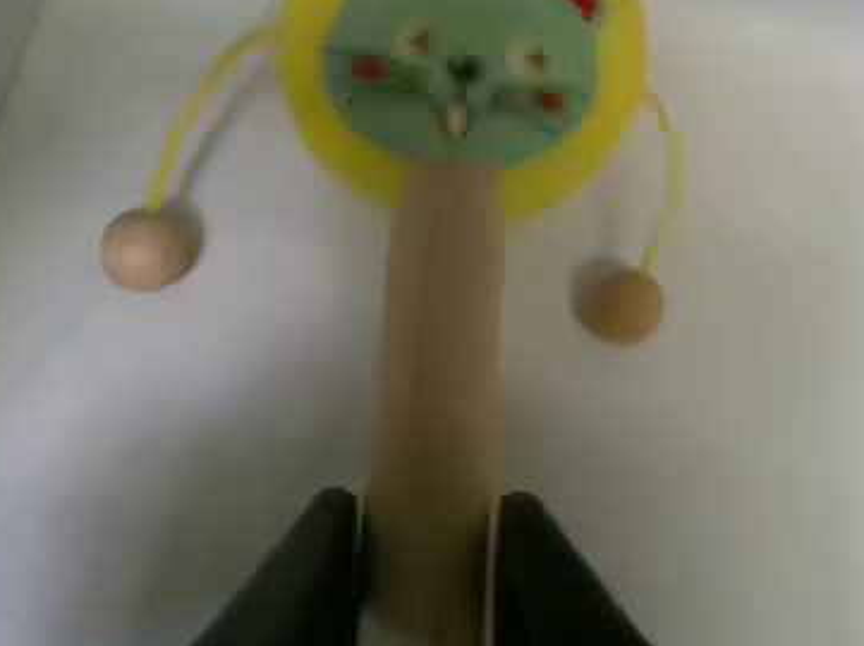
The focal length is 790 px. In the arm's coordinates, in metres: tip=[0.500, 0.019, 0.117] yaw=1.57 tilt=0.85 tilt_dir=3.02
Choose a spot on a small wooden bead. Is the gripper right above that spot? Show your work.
Small wooden bead: pixel (144, 247)
Going straight down, the gripper lands at: (426, 504)
Offset right in the picture ≈ -0.042 m
Offset up in the picture ≈ 0.036 m
Picture right, in the arm's axes = (cos(yaw), sin(yaw)) = (cos(1.57), sin(1.57)) = (0.001, 1.000)
Picture up, in the arm's axes = (-sin(yaw), cos(yaw)) = (-1.000, 0.001)
Move = offset right * picture right + offset up * picture up = -0.042 * (0.001, 1.000) + 0.036 * (-1.000, 0.001) = (-0.036, -0.042) m
Goal = tip + move = (0.500, 0.019) + (-0.036, -0.042) = (0.464, -0.023) m
Length of the move = sqrt((-0.036)^2 + (-0.042)^2) = 0.055 m
Lined up (within 0.02 m)? 0.055 >= 0.02, so no
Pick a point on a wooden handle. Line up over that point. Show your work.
Wooden handle: pixel (436, 415)
Going straight down, the gripper lands at: (426, 504)
Offset right in the picture ≈ 0.000 m
Offset up in the picture ≈ 0.010 m
Picture right, in the arm's axes = (cos(yaw), sin(yaw)) = (cos(1.57), sin(1.57)) = (0.001, 1.000)
Picture up, in the arm's axes = (-sin(yaw), cos(yaw)) = (-1.000, 0.001)
Move = offset right * picture right + offset up * picture up = 0.000 * (0.001, 1.000) + 0.010 * (-1.000, 0.001) = (-0.010, 0.000) m
Goal = tip + move = (0.500, 0.019) + (-0.010, 0.000) = (0.490, 0.019) m
Length of the move = sqrt((-0.010)^2 + 0.000^2) = 0.010 m
Lined up before the move (within 0.02 m)? 0.010 < 0.02, so yes
